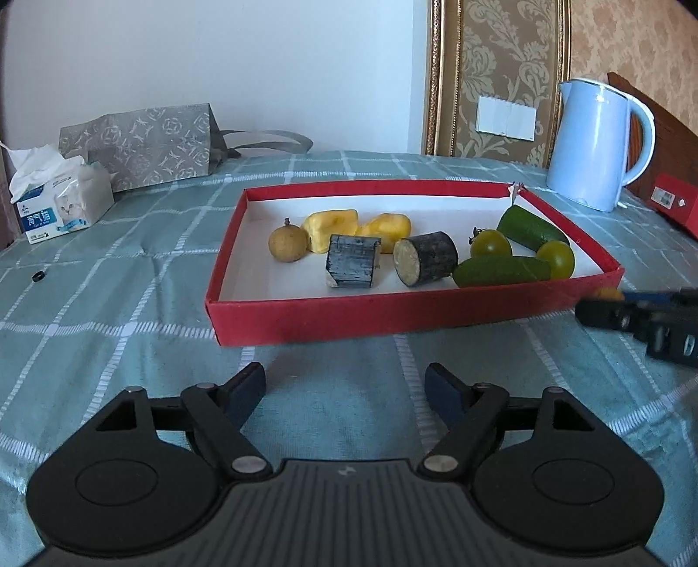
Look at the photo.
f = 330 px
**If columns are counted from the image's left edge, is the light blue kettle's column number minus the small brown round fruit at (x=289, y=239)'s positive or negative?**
positive

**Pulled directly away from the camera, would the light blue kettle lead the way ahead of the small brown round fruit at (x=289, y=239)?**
yes

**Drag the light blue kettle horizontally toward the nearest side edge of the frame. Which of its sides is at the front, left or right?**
right

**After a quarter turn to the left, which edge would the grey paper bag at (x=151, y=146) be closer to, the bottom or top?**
bottom

